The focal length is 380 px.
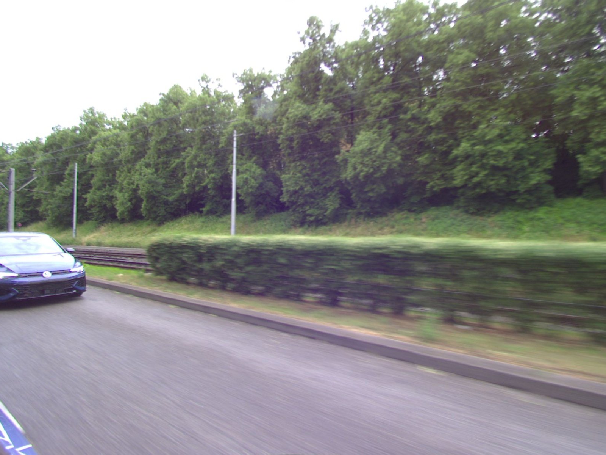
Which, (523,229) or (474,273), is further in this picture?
(523,229)

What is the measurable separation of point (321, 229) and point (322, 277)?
23.8 m

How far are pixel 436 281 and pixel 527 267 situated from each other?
3.97 ft

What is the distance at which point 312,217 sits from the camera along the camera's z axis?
31109mm

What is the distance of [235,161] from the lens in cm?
3402

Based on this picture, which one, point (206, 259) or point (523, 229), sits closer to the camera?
point (206, 259)

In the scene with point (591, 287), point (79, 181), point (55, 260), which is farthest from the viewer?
point (79, 181)

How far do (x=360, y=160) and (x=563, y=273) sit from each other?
22921mm

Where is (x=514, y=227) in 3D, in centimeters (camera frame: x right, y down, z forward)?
(1293, 0, 2349)

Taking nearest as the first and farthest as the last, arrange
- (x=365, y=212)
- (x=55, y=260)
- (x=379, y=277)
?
(x=379, y=277) < (x=55, y=260) < (x=365, y=212)

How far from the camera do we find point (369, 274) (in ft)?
20.9

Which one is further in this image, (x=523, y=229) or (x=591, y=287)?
(x=523, y=229)

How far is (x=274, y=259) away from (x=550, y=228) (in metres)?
20.6

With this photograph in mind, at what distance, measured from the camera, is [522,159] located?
24.1m

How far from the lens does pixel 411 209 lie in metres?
29.0

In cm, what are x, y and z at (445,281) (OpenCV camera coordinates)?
(208, 77, 557)

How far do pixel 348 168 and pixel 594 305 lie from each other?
2493 centimetres

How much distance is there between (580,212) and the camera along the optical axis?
884 inches

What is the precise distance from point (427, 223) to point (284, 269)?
2092 centimetres

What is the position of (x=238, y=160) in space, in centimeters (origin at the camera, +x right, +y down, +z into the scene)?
(-638, -643, 3697)

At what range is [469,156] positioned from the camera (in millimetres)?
26081

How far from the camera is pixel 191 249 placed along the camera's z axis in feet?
30.9

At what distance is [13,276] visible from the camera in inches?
312
